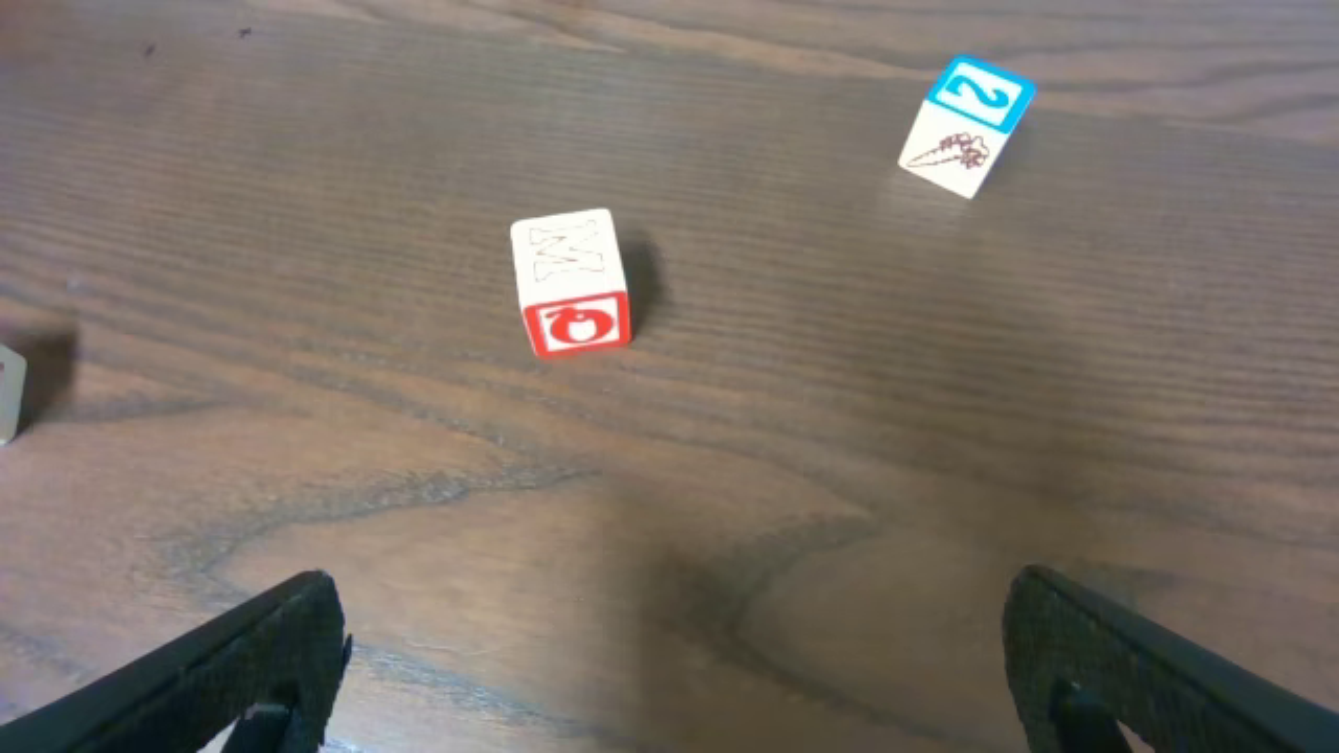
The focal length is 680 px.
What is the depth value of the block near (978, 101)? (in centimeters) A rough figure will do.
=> 22 cm.
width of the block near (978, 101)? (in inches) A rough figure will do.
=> 1 in.
